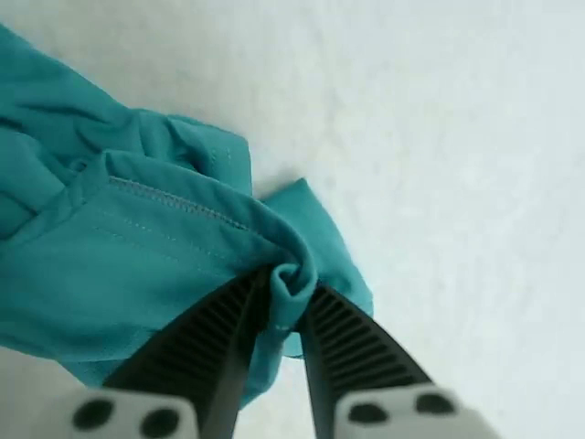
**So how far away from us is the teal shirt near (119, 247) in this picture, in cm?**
That's 14cm.

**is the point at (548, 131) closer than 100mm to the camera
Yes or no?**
no

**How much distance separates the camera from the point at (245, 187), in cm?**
16cm.

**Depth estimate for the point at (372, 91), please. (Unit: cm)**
Close to 17cm.

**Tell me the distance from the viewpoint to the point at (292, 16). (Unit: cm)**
16cm from the camera.

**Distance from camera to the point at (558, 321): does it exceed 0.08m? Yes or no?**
yes

